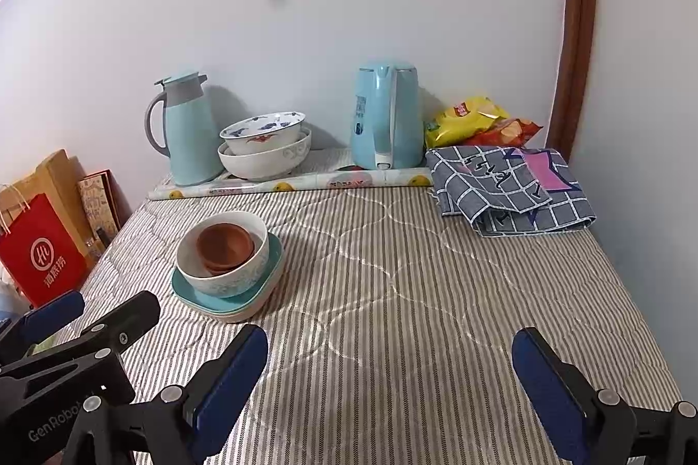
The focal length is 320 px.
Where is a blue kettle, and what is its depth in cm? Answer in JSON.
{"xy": [388, 128], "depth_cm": 49.0}
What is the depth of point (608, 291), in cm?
37.6
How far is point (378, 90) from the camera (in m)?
0.465
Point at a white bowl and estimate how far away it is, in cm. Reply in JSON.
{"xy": [236, 281], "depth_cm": 31.7}
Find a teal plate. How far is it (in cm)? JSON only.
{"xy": [190, 295], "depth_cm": 34.5}
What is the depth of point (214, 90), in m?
0.593
